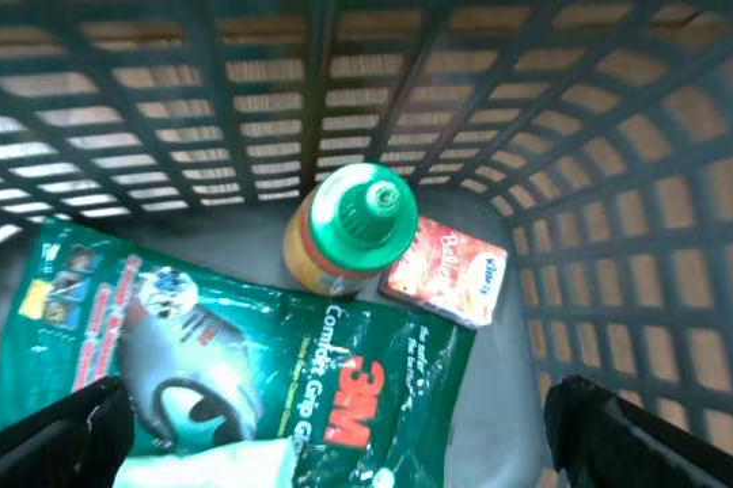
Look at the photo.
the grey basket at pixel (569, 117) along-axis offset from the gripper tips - 13.7 cm.
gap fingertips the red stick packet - 20.0 cm.
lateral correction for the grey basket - 10.4 cm right.
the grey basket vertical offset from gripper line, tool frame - 3.6 cm up.
